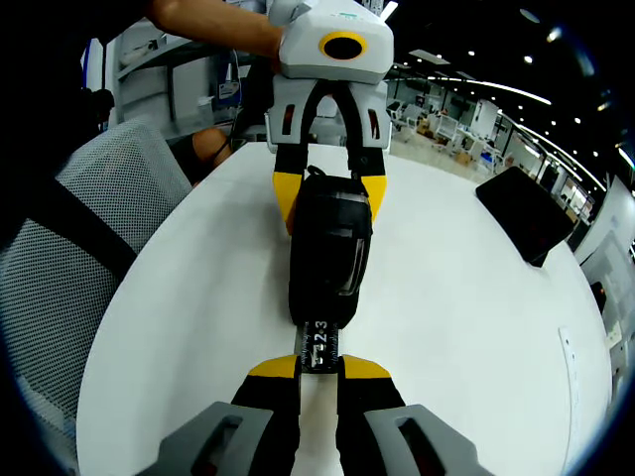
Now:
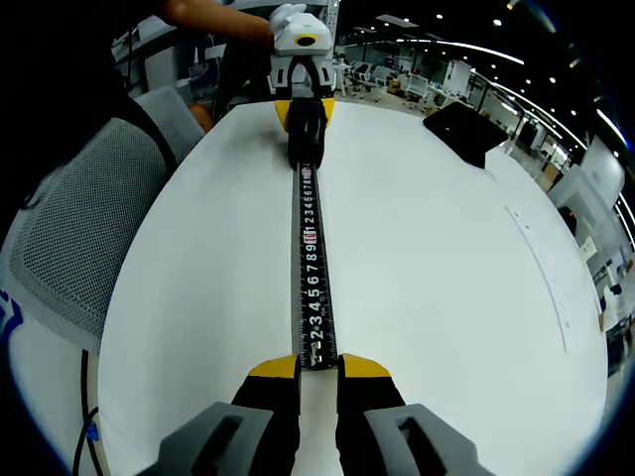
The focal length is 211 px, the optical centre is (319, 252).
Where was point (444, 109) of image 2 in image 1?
[499, 175]
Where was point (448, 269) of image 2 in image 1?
out of view
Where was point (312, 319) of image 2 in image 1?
moved
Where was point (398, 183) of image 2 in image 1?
[454, 355]
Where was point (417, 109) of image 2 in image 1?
[445, 153]
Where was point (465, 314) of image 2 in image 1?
out of view
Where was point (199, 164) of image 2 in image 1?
[156, 263]
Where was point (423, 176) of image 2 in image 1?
[487, 322]
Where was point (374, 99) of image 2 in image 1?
[404, 139]
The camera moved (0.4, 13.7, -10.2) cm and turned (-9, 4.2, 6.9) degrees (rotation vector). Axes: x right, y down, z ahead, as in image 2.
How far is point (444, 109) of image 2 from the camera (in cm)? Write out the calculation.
Same point in image 1: (499, 175)
Lens distortion: too large to triangulate
Depth ≈ 42.1 cm
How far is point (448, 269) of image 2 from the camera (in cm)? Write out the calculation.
Same point in image 1: out of view, so can't triangulate
Depth ≈ 18.1 cm
